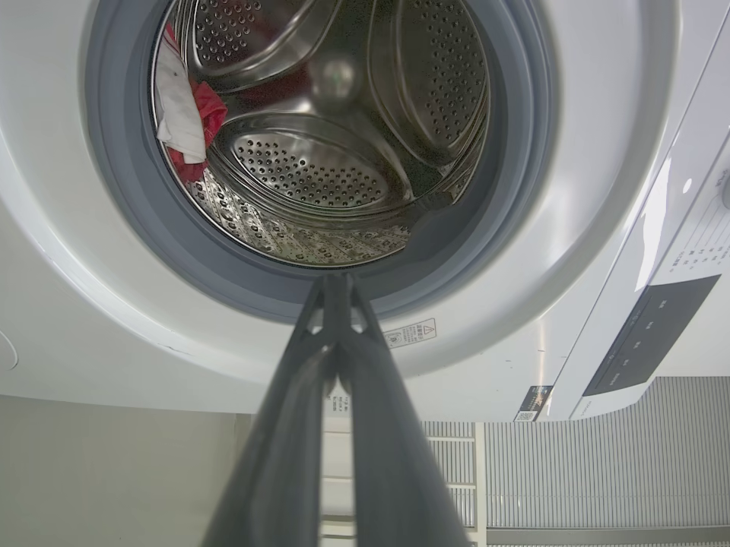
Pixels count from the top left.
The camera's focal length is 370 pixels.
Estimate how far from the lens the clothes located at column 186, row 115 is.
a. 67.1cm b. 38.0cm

b. 38.0cm

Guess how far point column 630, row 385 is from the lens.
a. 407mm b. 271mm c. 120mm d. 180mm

a. 407mm

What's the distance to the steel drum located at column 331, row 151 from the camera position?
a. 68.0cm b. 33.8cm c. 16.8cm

a. 68.0cm

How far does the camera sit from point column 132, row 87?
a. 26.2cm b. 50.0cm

a. 26.2cm

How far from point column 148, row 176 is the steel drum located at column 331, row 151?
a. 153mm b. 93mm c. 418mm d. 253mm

c. 418mm

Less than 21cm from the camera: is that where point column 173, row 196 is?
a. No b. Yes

a. No

